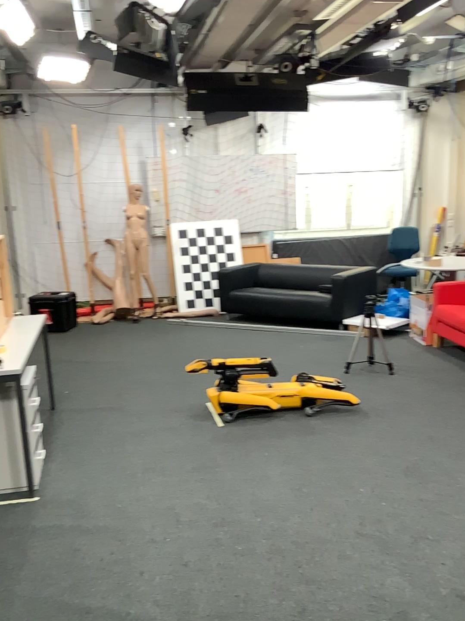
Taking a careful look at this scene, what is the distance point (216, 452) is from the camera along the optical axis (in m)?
4.25

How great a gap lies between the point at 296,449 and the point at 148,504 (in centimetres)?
110

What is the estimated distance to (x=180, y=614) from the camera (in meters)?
2.62

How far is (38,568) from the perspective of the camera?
2983 mm

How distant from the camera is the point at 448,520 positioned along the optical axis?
3.27 metres

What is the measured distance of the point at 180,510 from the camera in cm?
349

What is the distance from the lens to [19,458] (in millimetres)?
3744

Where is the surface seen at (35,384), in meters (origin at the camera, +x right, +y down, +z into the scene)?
(-1.34, 0.51, 4.70)

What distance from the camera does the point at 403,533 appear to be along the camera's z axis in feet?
10.4

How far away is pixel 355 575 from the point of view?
9.31ft

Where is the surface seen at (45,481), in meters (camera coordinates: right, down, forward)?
(-1.07, 0.98, 3.91)

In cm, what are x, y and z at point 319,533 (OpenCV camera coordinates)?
(41, 105, 321)

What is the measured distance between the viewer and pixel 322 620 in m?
2.54
